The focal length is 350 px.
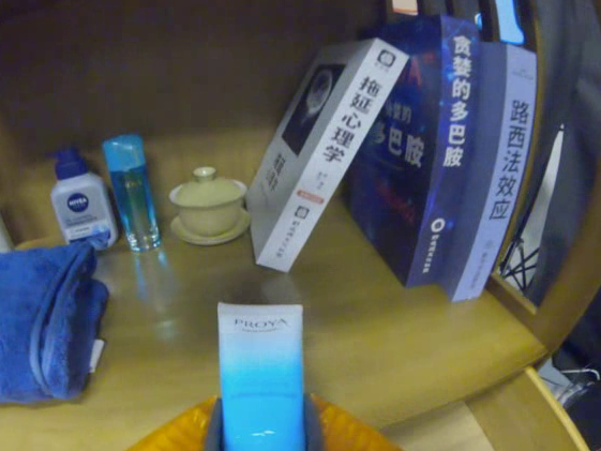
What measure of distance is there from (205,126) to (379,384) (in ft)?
1.173

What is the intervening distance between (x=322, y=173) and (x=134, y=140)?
182mm

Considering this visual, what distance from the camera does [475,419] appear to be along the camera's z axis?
275 mm

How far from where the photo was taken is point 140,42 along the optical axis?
315 mm

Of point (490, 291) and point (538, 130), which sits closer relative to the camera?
point (538, 130)

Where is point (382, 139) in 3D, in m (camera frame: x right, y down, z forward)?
(0.081, -0.097, 0.328)

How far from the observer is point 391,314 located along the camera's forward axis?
0.271m

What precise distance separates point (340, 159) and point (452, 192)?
0.312 feet

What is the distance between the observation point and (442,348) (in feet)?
0.771

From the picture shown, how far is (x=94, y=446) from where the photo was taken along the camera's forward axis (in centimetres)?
14.2

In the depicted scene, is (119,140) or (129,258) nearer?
(119,140)

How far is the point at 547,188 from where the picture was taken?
2.996ft

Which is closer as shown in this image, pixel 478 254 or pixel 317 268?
pixel 478 254

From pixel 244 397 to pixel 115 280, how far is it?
0.243 metres

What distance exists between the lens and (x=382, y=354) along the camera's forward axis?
0.231 m

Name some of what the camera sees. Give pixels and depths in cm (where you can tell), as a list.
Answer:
- lidded cup (209, 205): 32.9 cm
- clear blue bottle (133, 192)
- worktop (388, 342): 24.2 cm
- folded towel (8, 326): 15.7 cm
- tube (260, 395): 12.0 cm
- small white bottle (80, 200): 31.2 cm

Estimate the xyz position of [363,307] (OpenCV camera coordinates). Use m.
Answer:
(0.053, 0.076, 0.279)

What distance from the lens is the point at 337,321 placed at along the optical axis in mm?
262
